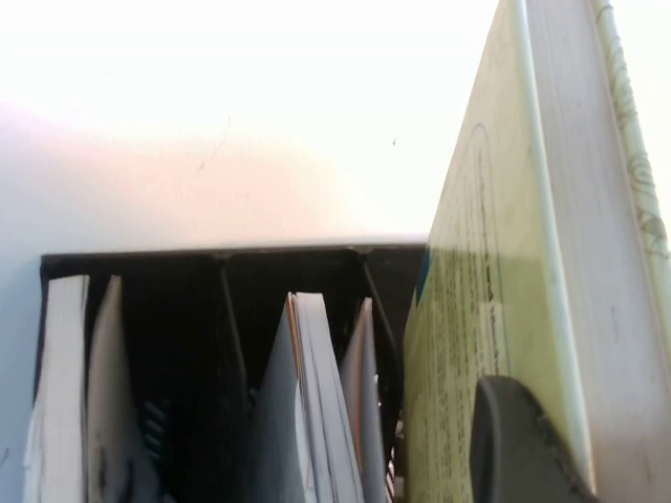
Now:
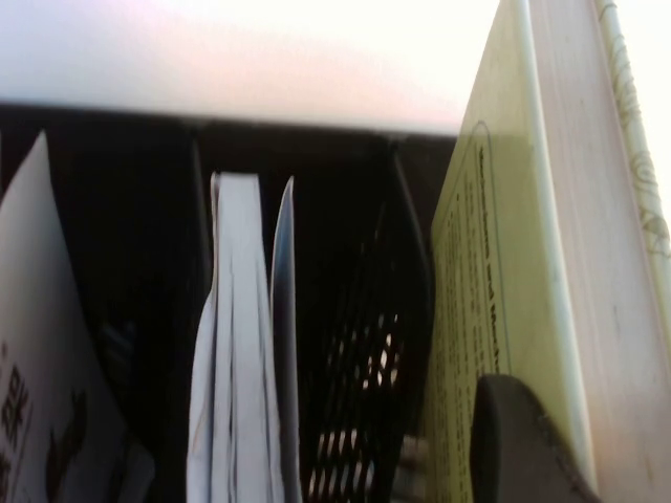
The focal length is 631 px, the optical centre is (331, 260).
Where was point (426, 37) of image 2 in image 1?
[380, 183]
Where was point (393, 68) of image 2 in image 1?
[359, 204]
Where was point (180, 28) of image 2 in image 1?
[209, 194]
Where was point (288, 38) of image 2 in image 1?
[284, 193]
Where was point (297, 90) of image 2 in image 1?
[291, 225]
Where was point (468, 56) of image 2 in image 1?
[411, 192]
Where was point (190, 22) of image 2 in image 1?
[215, 190]
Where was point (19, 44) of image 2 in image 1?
[97, 214]
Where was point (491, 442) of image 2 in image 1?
on the gripper
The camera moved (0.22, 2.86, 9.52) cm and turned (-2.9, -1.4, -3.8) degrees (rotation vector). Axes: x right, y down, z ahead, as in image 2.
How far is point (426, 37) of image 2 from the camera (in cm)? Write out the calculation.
Same point in image 1: (380, 183)
Lens distortion: small
Without the rotation = (380, 183) rotated by (2.9, 1.4, 3.8) degrees = (402, 154)
Shift in y = 154 - 37 = 117 px
Pixels from centre = 154 - 260 = -106 px
Depth = (focal length × move down - pixels from centre × move ahead) / shift = (631 × 2.86 - (-106) × 9.52) / 117 = (1804.66 - (-1009.12)) / 117 = 2813.78 / 117 = 24.0 cm
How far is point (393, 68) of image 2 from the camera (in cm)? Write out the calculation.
Same point in image 1: (359, 204)
Lens distortion: small
Without the rotation = (359, 204) rotated by (2.9, 1.4, 3.8) degrees = (379, 174)
Shift in y = 174 - 68 = 106 px
Pixels from centre = 174 - 260 = -86 px
Depth = (focal length × move down - pixels from centre × move ahead) / shift = (631 × 2.86 - (-86) × 9.52) / 106 = (1804.66 - (-818.72)) / 106 = 2623.38 / 106 = 24.7 cm
